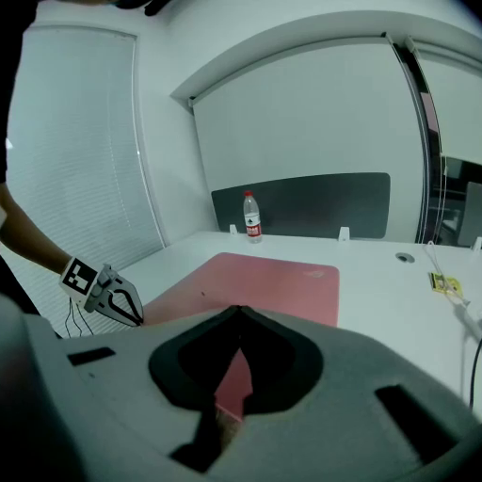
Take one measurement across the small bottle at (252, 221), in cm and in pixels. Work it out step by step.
True size ≈ 22.3 cm
Endpoints: (249, 191), (255, 242)
Apparent size = √((255 − 249)² + (242 − 191)²) = 51 px
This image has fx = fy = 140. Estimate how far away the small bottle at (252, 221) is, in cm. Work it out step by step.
Depth = focal length × true size / apparent size = 140 × 22.3 / 51 = 61.2 cm
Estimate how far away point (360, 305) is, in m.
0.229
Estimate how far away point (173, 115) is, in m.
0.787
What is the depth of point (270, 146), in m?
0.698
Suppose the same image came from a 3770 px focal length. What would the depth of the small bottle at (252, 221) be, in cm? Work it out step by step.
Depth = focal length × true size / apparent size = 3770 × 22.3 / 51 = 1648.5 cm
